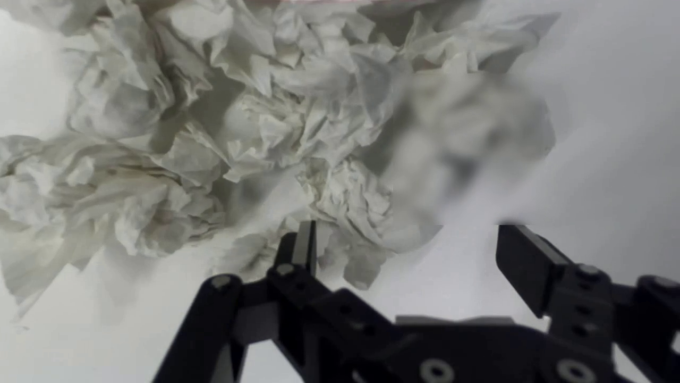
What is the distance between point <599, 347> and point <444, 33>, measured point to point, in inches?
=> roughly 4.2 in
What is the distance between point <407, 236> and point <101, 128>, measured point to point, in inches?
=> roughly 4.8 in
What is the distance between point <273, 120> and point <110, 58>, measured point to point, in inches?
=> roughly 2.1 in
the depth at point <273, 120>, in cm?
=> Close to 12.7 cm.
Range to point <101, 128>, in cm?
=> Somewhere near 12.3 cm.
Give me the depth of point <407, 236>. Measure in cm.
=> It's about 15.4 cm away.
